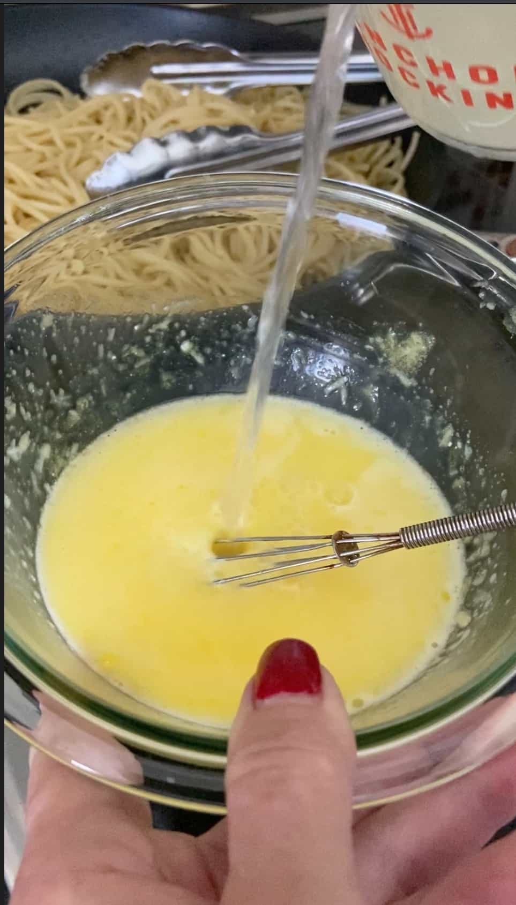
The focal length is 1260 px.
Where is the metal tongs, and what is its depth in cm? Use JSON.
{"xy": [229, 150], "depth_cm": 52.4}
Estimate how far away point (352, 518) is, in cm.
41.1
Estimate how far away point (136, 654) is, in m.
0.369
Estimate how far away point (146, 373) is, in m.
0.442
